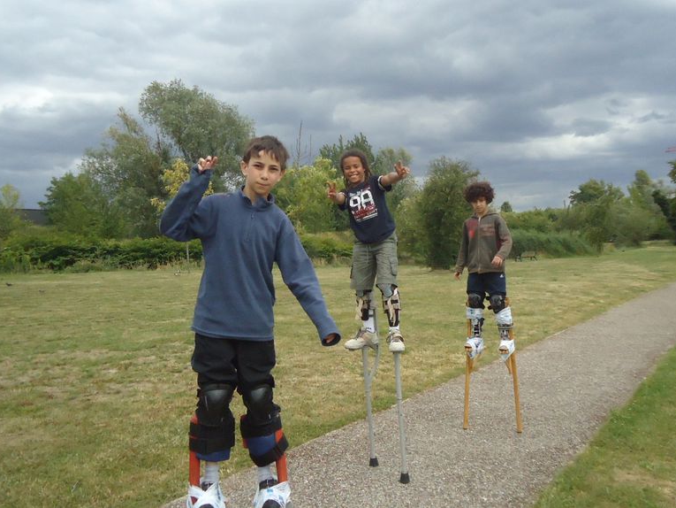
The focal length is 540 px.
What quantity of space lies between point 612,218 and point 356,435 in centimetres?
5806

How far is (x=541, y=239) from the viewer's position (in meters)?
44.6

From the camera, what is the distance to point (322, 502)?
145 inches

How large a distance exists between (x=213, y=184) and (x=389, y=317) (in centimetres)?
3419

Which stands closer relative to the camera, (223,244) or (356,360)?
(223,244)

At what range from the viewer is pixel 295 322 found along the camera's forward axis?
39.4 ft

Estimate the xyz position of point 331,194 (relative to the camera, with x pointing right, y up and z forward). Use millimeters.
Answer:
(-49, 491, 4479)

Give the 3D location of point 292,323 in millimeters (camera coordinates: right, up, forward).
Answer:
(-975, -1511, 11884)

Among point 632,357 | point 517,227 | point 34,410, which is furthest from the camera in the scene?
point 517,227

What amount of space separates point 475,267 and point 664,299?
1227 cm

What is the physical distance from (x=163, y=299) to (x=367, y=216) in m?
13.7

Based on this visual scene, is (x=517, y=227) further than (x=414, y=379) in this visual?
Yes

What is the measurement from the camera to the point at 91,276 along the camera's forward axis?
27756 mm

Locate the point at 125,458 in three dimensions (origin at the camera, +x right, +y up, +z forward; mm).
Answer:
(-1747, -1689, 4568)

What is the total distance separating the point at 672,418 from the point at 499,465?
7.52ft

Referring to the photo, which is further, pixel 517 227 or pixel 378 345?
pixel 517 227

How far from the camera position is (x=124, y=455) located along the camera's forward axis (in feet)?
15.3

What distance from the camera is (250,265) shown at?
10.3 ft

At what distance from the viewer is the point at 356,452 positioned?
178 inches

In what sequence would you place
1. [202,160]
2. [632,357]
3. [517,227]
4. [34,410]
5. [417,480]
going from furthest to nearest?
[517,227], [632,357], [34,410], [417,480], [202,160]

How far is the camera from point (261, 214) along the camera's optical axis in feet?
10.7

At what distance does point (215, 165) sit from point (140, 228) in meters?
41.6

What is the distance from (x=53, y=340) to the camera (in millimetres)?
10311
